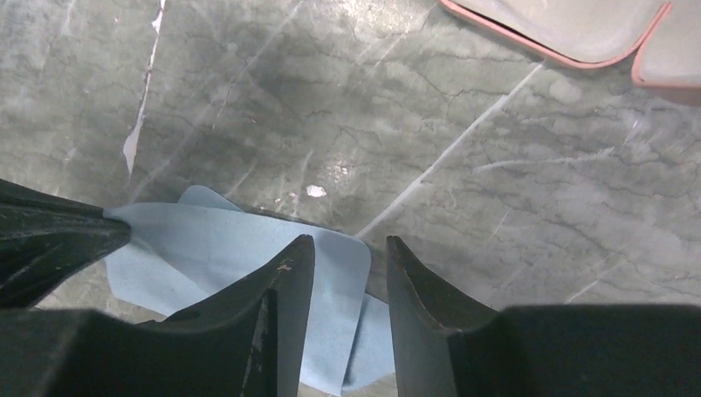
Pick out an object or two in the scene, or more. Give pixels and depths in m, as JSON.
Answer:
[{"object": "open pink case", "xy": [552, 22], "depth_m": 0.118}]

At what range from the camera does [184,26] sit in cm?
15.0

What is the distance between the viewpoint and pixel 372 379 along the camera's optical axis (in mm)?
175

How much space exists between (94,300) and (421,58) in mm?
204

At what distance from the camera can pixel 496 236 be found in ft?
0.47

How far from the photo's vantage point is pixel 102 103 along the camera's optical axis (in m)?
0.17

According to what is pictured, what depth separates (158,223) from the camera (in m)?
0.18

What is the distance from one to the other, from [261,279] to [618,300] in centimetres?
13.3

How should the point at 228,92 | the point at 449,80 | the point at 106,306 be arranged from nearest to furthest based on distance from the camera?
the point at 449,80, the point at 228,92, the point at 106,306

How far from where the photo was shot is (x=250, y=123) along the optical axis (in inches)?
6.11

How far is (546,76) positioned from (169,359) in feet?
0.44

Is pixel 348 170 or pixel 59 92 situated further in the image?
pixel 59 92

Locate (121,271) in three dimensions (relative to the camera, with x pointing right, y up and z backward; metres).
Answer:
(-0.114, -0.036, -0.191)

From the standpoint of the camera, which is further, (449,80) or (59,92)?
(59,92)

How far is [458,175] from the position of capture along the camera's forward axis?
0.466 ft

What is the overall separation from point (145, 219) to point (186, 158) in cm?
3.8

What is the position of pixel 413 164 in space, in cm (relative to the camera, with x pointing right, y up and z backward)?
(2.4, 1.3, -14.5)

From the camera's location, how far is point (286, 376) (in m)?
0.09
